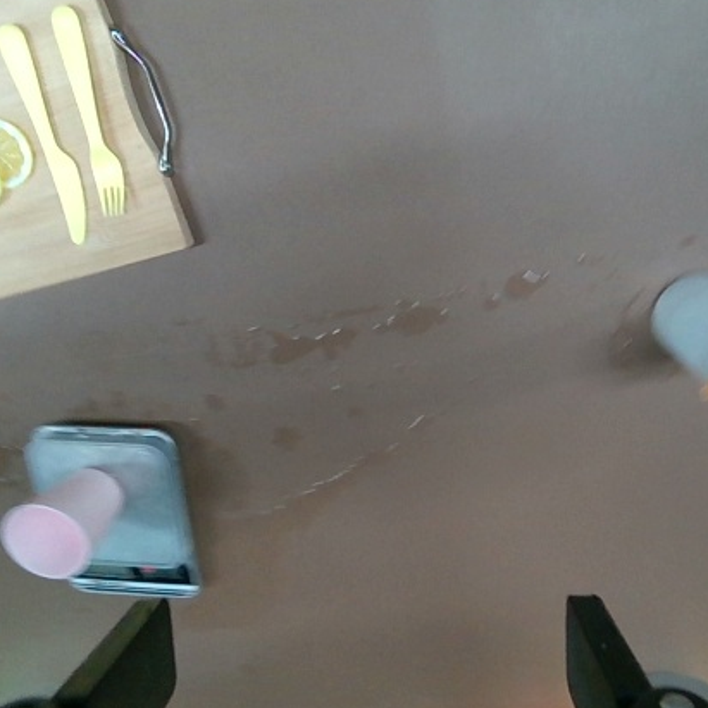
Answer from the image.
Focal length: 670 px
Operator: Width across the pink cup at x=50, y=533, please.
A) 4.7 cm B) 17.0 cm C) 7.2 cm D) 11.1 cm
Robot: C
